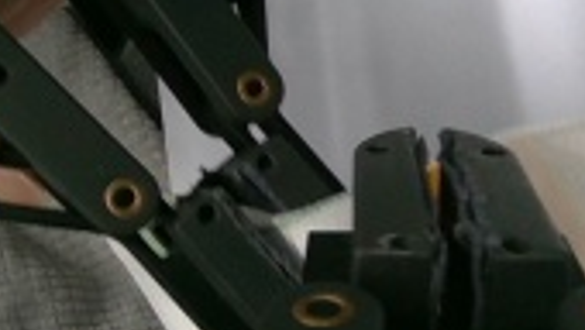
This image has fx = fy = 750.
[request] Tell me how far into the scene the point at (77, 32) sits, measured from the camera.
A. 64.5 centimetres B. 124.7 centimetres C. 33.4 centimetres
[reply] C
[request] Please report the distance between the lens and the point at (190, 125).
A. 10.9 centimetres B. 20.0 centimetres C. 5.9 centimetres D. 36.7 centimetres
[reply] B
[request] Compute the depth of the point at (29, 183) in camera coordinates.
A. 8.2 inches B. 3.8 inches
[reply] B
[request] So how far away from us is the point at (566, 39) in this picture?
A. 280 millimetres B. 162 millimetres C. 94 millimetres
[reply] B
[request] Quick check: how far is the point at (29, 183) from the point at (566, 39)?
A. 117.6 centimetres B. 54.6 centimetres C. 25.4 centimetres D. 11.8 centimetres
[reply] D
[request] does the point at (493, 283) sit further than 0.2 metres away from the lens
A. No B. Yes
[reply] A
